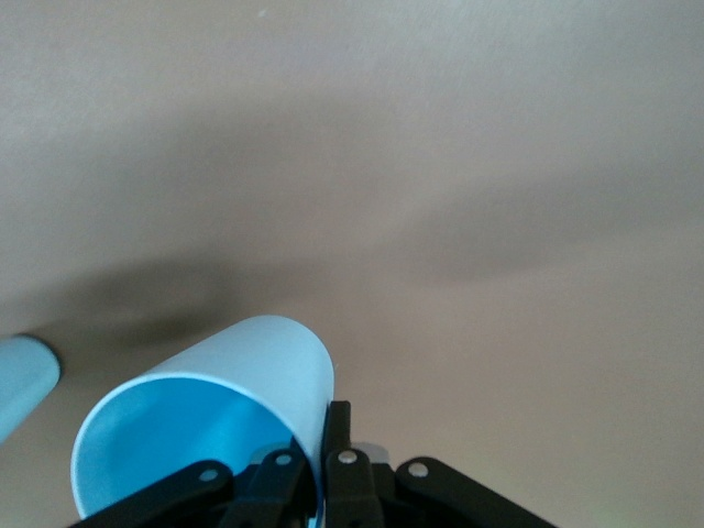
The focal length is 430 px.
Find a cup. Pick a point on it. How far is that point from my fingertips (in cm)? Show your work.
Where the fingertips would meet: pixel (326, 420), depth: about 16.4 cm
Cup: pixel (248, 389), depth: about 12.4 cm
Forward = object depth - fingertip depth = 12.4 - 16.4 = -4.0 cm
Right of the fingertips: about -2.0 cm
Down from the fingertips: about -2.3 cm
Distance = sqrt(forward^2 + right^2 + down^2) = sqrt((-4.0)^2 + (-2.0)^2 + (-2.3)^2) = 5.0 cm
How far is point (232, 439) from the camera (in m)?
0.199
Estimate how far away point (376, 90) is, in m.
0.282
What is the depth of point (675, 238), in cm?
32.9
